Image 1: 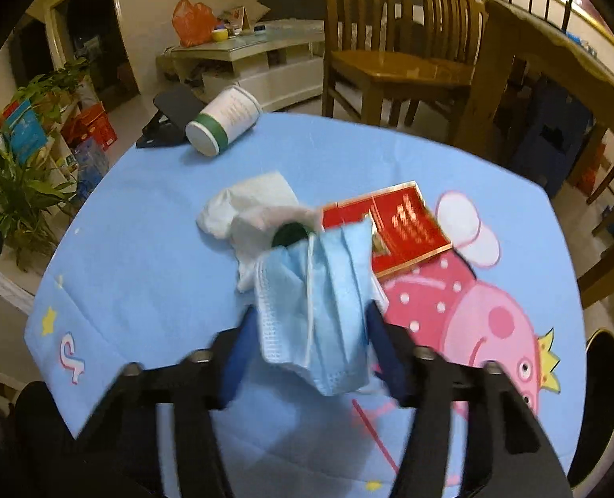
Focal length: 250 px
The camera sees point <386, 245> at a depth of 0.159 metres.
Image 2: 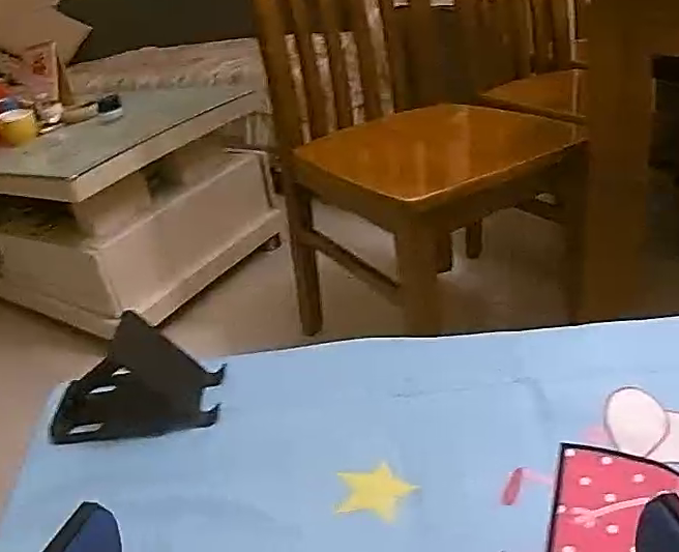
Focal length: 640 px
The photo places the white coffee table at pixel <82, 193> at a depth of 1.228 metres.
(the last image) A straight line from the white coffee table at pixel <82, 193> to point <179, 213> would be 0.304 metres long.
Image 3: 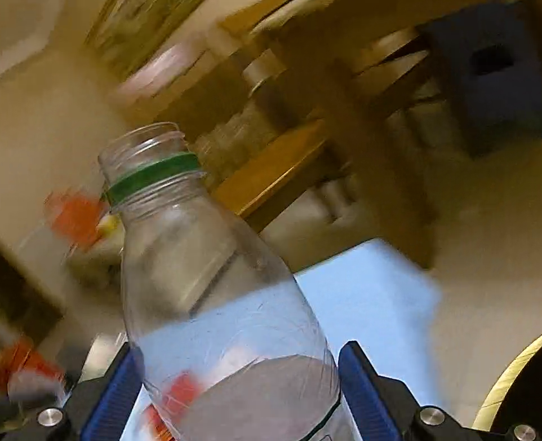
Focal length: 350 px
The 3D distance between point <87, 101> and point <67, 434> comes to 4.310 metres.
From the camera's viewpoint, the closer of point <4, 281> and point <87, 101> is point <4, 281>.
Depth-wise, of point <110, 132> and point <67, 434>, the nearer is point <67, 434>.
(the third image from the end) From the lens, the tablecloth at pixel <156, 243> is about 0.192 metres away.
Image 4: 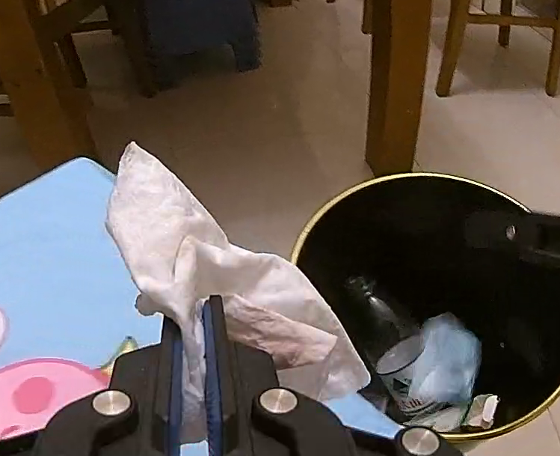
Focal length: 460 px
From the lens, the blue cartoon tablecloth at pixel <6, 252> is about 0.324 metres away.
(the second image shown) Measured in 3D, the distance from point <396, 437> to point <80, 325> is 1.241 metres.
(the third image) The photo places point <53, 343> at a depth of 2.579 metres.
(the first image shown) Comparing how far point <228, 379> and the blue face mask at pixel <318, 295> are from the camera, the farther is the blue face mask at pixel <318, 295>.
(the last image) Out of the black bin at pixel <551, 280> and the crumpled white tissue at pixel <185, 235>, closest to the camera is the crumpled white tissue.
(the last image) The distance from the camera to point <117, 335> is 0.279 metres.
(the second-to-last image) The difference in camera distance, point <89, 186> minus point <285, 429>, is 3.343 metres.
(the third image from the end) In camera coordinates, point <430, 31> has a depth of 1.269 metres.
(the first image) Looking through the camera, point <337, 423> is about 0.114 metres away.
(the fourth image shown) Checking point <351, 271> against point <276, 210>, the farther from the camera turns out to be point <276, 210>.
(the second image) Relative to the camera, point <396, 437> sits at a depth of 0.437 metres.
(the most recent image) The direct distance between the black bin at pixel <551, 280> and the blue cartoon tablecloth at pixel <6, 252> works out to 0.473 metres.
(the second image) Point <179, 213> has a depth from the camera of 1.495 metres.
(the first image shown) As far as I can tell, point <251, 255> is 0.169 metres from the camera.
